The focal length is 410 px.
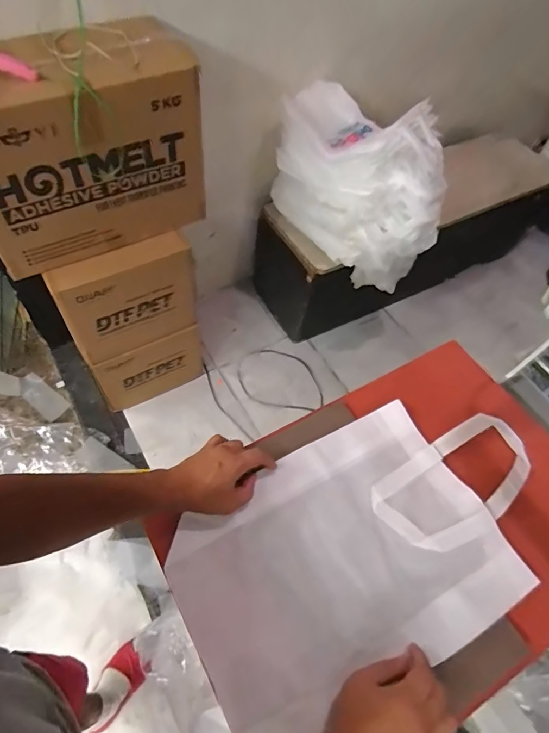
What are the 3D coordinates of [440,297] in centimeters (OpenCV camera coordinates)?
(81.1, -33.2, 213.6)

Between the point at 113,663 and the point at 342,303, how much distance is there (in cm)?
142.2

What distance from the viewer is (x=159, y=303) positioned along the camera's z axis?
119.3 cm

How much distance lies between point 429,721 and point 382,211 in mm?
1187

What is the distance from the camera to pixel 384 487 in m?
0.588

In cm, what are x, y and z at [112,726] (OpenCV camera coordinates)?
(-45.5, 100.9, 107.6)

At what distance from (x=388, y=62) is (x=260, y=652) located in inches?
71.89

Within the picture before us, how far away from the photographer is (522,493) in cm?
61.5

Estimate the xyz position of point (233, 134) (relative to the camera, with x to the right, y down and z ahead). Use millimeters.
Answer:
(-144, -770, 1411)

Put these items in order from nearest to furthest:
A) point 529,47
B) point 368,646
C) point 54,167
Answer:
point 368,646 < point 54,167 < point 529,47

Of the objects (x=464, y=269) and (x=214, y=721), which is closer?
(x=214, y=721)

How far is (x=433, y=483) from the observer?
60.1cm

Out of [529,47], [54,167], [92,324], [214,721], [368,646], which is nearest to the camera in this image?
[368,646]

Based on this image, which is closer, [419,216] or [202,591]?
[202,591]

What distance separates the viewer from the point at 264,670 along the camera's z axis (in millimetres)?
455

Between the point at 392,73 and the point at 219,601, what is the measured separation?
1.801 metres

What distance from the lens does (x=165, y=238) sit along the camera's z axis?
1142 mm

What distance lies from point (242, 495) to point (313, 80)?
1.451 m

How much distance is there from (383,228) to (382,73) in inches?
27.71

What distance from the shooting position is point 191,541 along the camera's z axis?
52.0 cm

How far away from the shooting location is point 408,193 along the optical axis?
4.007 ft

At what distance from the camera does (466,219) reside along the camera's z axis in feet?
5.962

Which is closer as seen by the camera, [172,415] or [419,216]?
[419,216]
